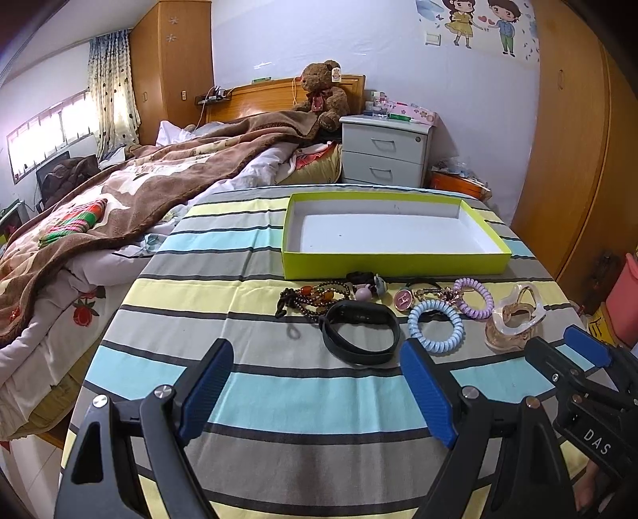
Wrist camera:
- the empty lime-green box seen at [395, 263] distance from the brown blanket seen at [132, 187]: 0.968 meters
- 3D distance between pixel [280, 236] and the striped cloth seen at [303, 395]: 0.208 meters
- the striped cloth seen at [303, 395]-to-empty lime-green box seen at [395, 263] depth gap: 0.076 meters
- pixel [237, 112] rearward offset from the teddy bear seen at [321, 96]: 0.574 meters
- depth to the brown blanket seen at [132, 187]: 0.705 meters
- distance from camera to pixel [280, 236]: 0.313 meters
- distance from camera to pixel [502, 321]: 0.163 meters
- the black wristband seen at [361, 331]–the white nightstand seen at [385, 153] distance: 1.000 meters
